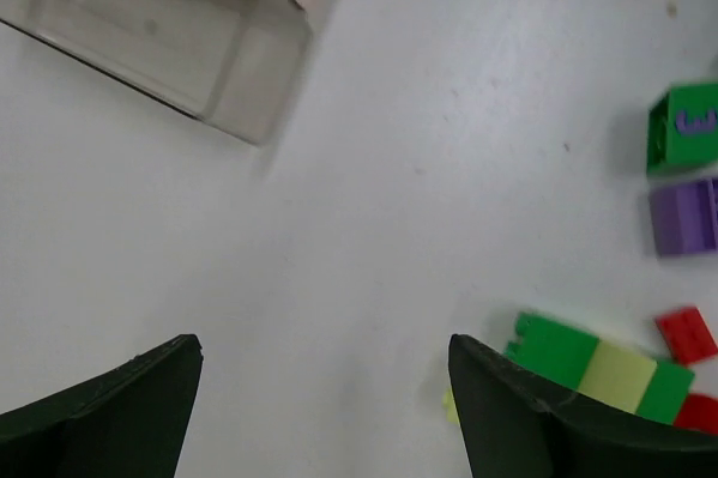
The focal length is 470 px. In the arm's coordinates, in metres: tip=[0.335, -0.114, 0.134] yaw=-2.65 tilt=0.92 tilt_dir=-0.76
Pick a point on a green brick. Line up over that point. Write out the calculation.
Green brick: pixel (549, 348)
Going straight down, the gripper lands at: (410, 317)
Gap right in the image ≈ 0.070 m
Gap up in the image ≈ -0.010 m
Image right, in the arm's axes = (cos(yaw), sin(yaw)) = (cos(-2.65), sin(-2.65)) = (-0.882, -0.472)
Image up, in the arm's axes = (-sin(yaw), cos(yaw)) = (0.472, -0.882)
Move = gap right × image right + gap up × image up = 0.070 × (-0.882, -0.472) + (-0.010) × (0.472, -0.882) = (-0.066, -0.024) m
New position = tip + move = (0.335, -0.114) + (-0.066, -0.024) = (0.269, -0.138) m
Length of the move = √((-0.066)² + (-0.024)²) = 0.070 m
Lined up already (within 0.02 m)? 0.070 ≥ 0.02, so no
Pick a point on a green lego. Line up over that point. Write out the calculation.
Green lego: pixel (683, 138)
Going straight down, the gripper lands at: (410, 317)
Gap right in the image ≈ 0.120 m
Gap up in the image ≈ 0.078 m
Image right, in the arm's axes = (cos(yaw), sin(yaw)) = (cos(-2.65), sin(-2.65)) = (-0.882, -0.472)
Image up, in the arm's axes = (-sin(yaw), cos(yaw)) = (0.472, -0.882)
Move = gap right × image right + gap up × image up = 0.120 × (-0.882, -0.472) + 0.078 × (0.472, -0.882) = (-0.069, -0.125) m
New position = tip + move = (0.335, -0.114) + (-0.069, -0.125) = (0.266, -0.239) m
Length of the move = √((-0.069)² + (-0.125)²) = 0.143 m
Lined up already (within 0.02 m)? 0.143 ≥ 0.02, so no
